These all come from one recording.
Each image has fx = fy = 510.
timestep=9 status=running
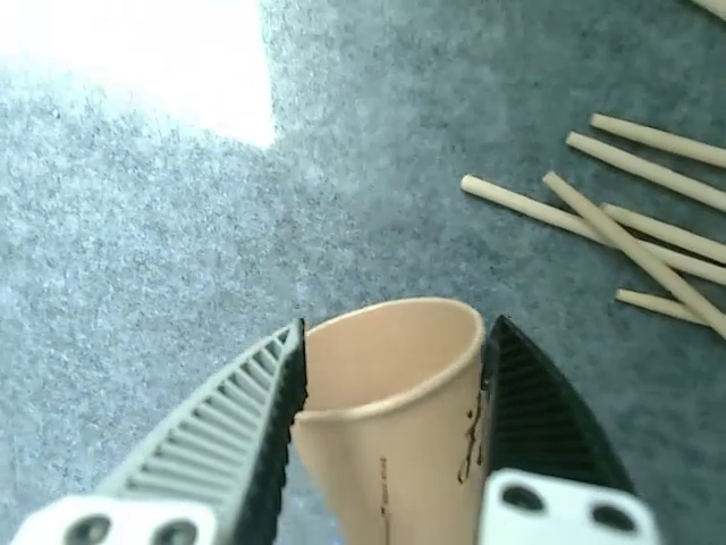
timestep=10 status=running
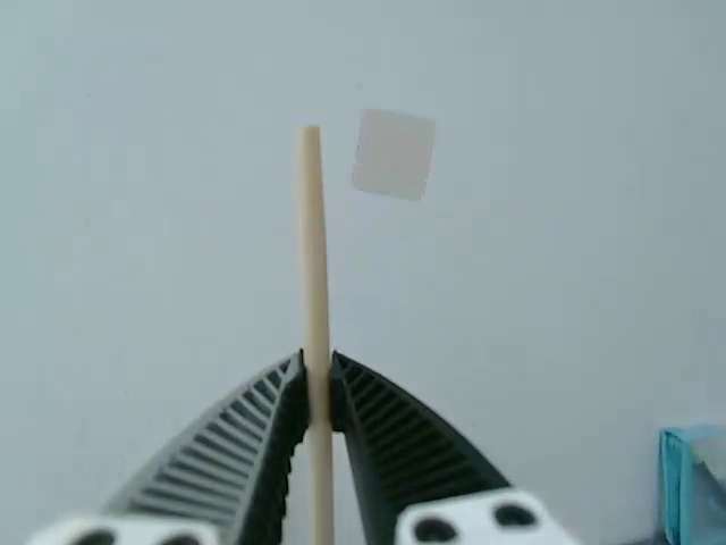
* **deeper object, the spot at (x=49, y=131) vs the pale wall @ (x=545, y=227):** the pale wall @ (x=545, y=227)
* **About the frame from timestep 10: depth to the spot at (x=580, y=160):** 0.424 m
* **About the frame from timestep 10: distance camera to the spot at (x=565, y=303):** 0.442 m
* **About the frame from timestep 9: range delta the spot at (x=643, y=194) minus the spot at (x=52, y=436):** -0.043 m
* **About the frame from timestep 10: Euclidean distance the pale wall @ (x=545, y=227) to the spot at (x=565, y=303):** 0.071 m
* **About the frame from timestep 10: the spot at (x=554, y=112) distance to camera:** 0.409 m
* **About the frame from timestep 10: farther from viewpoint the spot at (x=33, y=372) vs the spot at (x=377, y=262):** the spot at (x=377, y=262)
